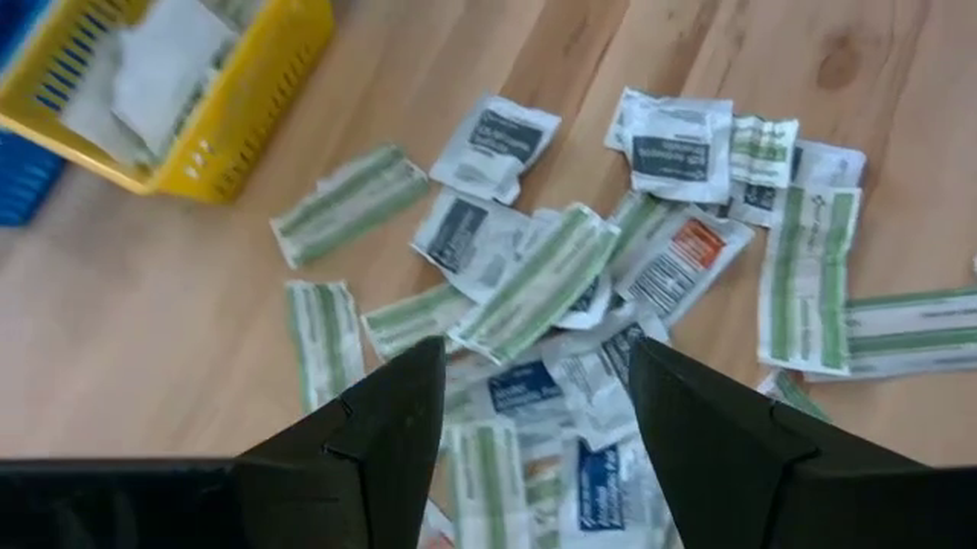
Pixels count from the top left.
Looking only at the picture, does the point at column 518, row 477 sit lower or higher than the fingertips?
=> lower
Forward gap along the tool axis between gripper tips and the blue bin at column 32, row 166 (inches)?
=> 7.2 inches
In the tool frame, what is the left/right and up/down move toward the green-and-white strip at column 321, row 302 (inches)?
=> left: 3.8 inches and down: 1.6 inches
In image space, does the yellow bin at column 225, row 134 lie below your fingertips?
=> no
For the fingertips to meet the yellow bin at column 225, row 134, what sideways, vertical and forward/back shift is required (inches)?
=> left: 5.6 inches, up: 1.5 inches and forward: 6.1 inches
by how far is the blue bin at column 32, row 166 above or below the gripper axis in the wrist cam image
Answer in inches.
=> up: 0.8 inches
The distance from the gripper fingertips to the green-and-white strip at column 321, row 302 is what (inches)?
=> 6.7 inches
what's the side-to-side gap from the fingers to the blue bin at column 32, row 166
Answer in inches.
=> left: 10.6 inches
